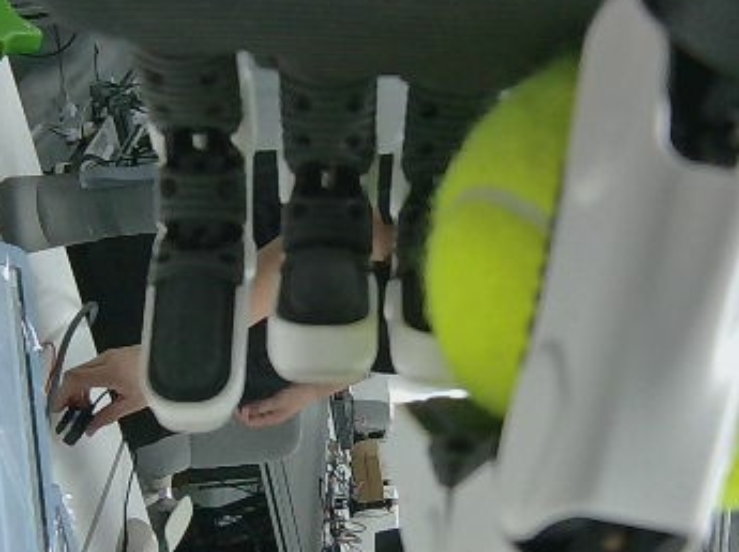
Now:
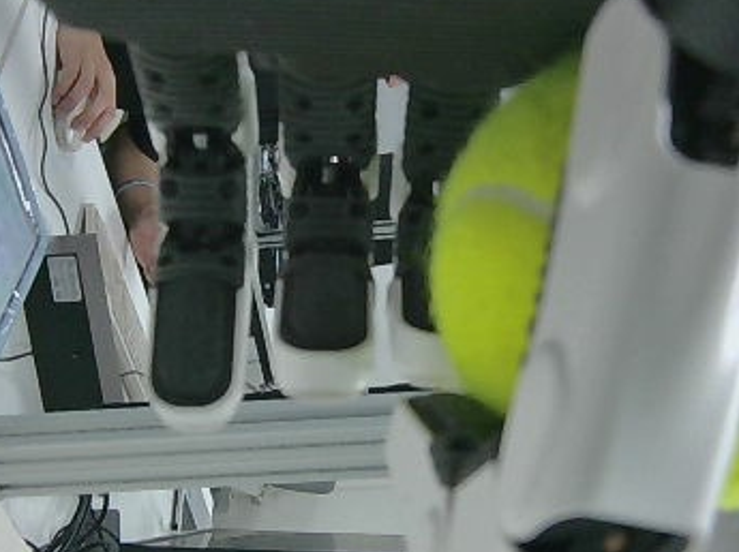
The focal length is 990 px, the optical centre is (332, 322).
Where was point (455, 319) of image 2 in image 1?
moved
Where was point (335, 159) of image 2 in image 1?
moved
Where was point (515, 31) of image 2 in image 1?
on the gripper
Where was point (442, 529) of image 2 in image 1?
on the gripper
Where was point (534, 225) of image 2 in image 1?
moved
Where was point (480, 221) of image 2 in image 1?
moved
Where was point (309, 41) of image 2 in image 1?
on the gripper
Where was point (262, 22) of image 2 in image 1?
on the gripper
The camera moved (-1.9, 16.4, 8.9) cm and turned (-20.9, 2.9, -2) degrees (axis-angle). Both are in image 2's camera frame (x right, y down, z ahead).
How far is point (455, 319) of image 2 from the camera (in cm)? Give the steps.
Same point in image 1: it moved, so can't triangulate
Depth ≈ 11.4 cm
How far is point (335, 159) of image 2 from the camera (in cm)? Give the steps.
Same point in image 1: it moved, so can't triangulate
Depth ≈ 19.2 cm
